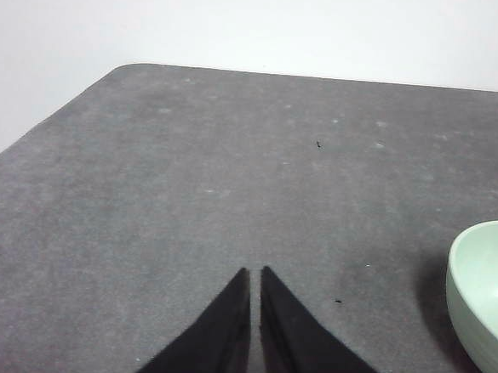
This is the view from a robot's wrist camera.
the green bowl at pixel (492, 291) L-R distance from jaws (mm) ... right: 162
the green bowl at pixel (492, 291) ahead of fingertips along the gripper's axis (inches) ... 5
